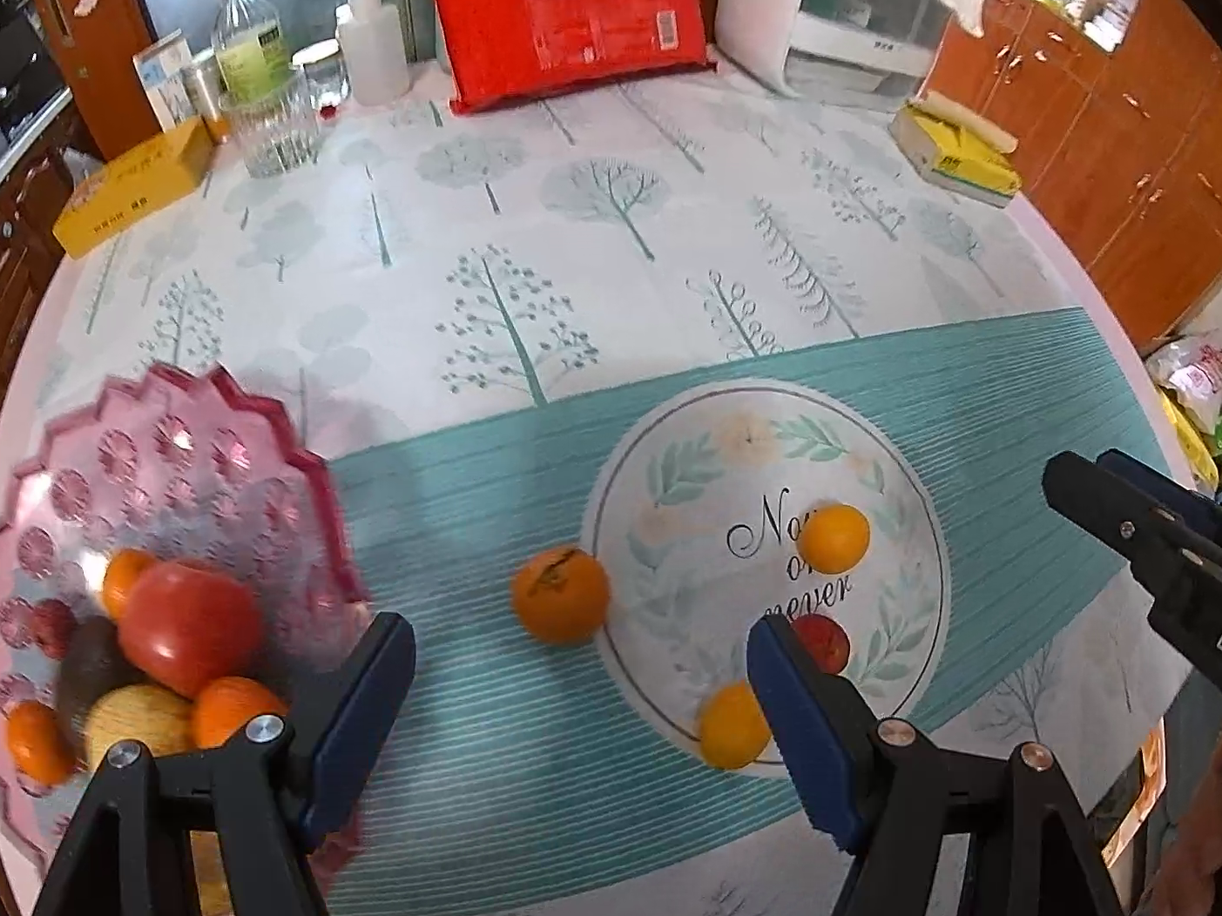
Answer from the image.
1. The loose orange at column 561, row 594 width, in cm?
3.9 centimetres
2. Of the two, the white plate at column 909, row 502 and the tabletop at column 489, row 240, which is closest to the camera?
the white plate
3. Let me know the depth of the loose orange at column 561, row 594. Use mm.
200 millimetres
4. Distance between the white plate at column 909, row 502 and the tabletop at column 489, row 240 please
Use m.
0.302 metres
